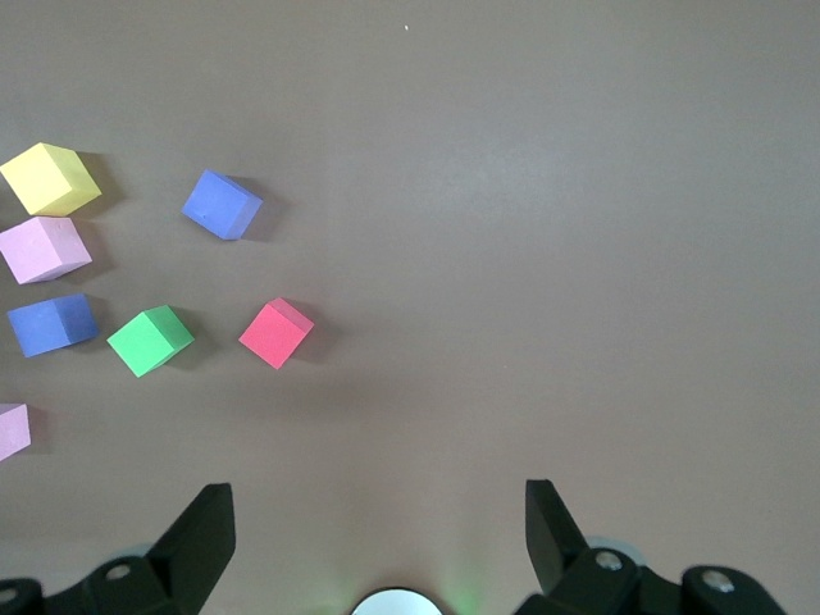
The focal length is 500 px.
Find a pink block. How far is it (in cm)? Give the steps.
Position in the image: (274, 333)
Edges: (259, 354), (294, 309)
Size in the image = sqrt((294 - 259)^2 + (354 - 309)^2) = 57 px
Physical size: about 7.2 cm
Distance = focal length * physical size / size in the image = 500 * 7.2 / 57 = 63.2 cm
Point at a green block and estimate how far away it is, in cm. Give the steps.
Position in the image: (155, 336)
Edges: (124, 360), (177, 318)
Size in the image = sqrt((177 - 124)^2 + (360 - 318)^2) = 68 px
Physical size: about 8.0 cm
Distance = focal length * physical size / size in the image = 500 * 8.0 / 68 = 58.8 cm
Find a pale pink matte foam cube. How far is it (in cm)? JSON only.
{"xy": [16, 423], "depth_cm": 65.1}
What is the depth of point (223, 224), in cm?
58.6
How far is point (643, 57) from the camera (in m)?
0.617
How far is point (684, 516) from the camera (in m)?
0.709
